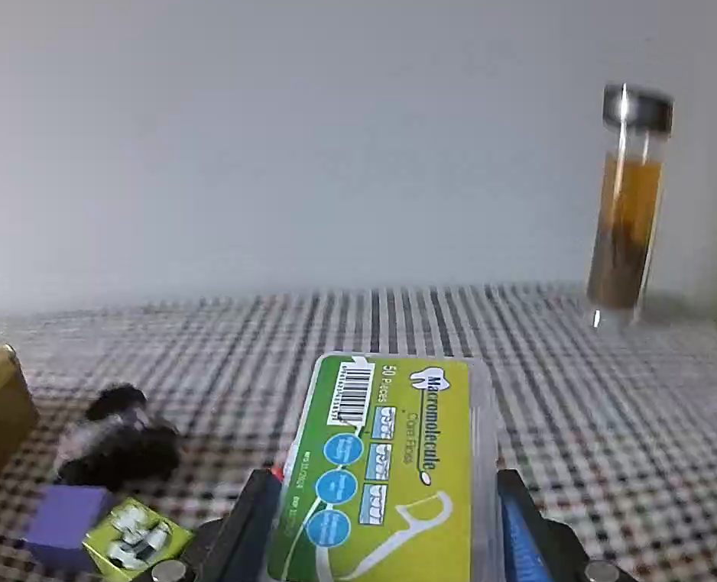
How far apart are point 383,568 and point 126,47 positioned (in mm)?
446

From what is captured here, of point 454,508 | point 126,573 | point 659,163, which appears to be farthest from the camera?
point 659,163

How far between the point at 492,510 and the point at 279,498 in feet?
0.157

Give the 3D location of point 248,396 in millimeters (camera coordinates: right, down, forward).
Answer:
(-68, 63, 279)

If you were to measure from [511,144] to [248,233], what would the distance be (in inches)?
9.91

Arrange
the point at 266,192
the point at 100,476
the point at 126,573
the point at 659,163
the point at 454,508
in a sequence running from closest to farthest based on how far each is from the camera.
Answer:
the point at 454,508, the point at 126,573, the point at 100,476, the point at 659,163, the point at 266,192

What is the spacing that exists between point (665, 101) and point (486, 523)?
1.156 feet

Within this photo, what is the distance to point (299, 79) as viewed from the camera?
37.3 cm

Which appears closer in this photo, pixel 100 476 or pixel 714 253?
pixel 100 476

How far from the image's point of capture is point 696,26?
34.0cm

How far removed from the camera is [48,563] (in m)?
0.146

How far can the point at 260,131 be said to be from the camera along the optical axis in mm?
390

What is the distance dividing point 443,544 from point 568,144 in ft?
1.338

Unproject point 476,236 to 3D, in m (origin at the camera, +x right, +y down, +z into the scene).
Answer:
(0.110, -0.053, 0.432)

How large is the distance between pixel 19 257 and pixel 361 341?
368 mm

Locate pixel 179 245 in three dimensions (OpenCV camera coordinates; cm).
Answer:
(-17.0, -4.7, 42.7)

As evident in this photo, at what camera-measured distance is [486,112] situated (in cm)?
38.7

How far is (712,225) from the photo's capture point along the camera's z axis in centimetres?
42.4

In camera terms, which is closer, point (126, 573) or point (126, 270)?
point (126, 573)

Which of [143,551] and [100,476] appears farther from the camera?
[100,476]

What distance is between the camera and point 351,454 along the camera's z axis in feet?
0.343

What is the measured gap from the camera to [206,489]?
0.203 metres

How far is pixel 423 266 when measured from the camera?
0.443m
